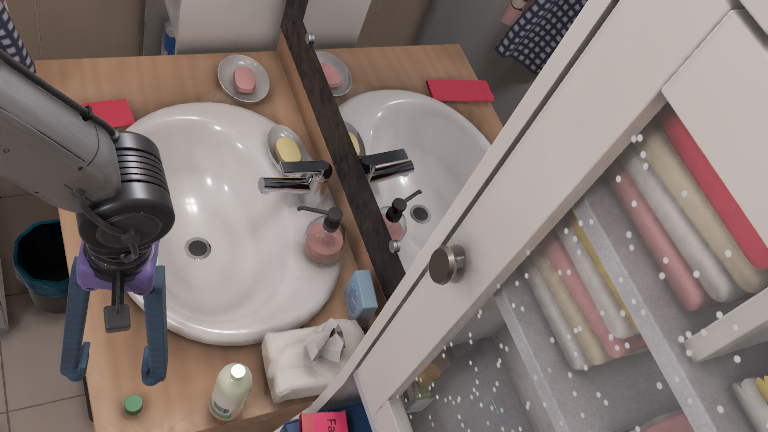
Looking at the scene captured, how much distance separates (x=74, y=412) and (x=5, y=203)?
69.2cm

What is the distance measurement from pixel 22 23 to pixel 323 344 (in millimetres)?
1257

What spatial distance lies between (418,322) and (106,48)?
157.6 cm

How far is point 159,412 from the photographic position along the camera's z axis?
1150 mm

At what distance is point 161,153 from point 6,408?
891mm

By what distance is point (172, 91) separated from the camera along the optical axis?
59.73 inches

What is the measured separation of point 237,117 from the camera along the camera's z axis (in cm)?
150.6

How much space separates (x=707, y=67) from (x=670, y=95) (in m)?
0.029

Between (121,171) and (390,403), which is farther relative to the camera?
(390,403)

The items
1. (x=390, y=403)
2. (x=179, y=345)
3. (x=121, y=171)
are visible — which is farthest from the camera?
(x=179, y=345)

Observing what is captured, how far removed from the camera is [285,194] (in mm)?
1435

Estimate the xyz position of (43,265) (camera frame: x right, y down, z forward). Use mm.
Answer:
(-970, 141, 2039)

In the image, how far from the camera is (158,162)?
666mm

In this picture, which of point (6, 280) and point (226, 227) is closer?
point (226, 227)

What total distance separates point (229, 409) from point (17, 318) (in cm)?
114.5

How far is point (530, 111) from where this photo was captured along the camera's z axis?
0.530 meters

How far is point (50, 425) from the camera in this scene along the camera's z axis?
1.850m

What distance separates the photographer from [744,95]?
37.3cm

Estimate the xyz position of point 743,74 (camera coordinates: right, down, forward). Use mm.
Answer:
(187, -74, 372)

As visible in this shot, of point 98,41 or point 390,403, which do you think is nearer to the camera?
point 390,403

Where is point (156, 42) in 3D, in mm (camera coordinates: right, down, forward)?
(-631, -481, 1985)

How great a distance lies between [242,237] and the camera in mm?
1484

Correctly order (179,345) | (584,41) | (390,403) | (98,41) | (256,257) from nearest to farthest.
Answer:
1. (584,41)
2. (390,403)
3. (179,345)
4. (256,257)
5. (98,41)
